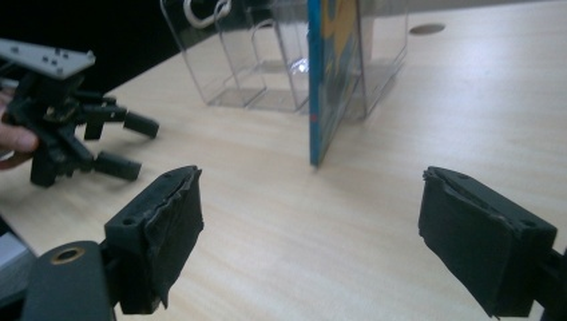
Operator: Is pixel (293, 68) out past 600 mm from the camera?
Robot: No.
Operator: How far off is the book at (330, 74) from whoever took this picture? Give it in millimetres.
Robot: Somewhere near 216 mm.
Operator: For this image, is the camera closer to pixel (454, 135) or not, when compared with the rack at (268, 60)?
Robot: Yes.
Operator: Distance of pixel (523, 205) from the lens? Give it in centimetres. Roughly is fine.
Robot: 18 cm or so.
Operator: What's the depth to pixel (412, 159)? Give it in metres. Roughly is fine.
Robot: Maybe 0.24 m.
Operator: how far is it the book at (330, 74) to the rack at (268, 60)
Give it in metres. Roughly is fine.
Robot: approx 0.30 m
